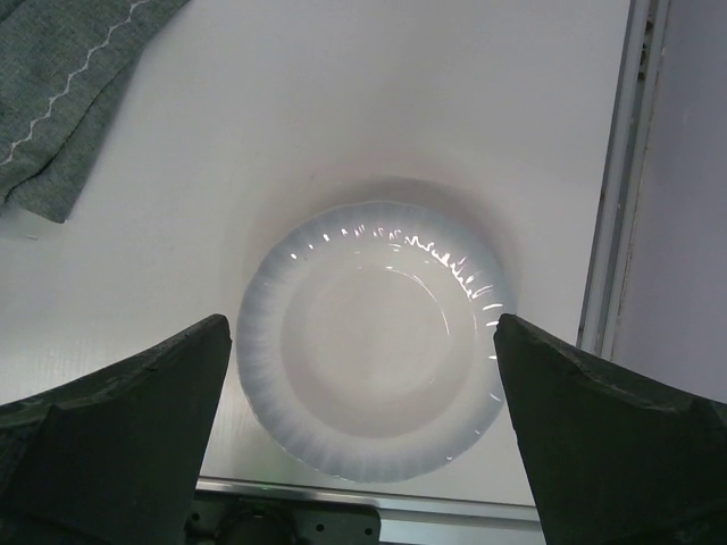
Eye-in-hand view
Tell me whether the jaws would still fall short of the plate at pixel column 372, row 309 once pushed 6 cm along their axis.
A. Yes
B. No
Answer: A
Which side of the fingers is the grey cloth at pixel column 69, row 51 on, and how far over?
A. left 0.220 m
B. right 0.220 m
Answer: A
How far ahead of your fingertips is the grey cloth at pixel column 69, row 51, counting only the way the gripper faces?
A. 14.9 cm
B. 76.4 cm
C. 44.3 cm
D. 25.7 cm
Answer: D
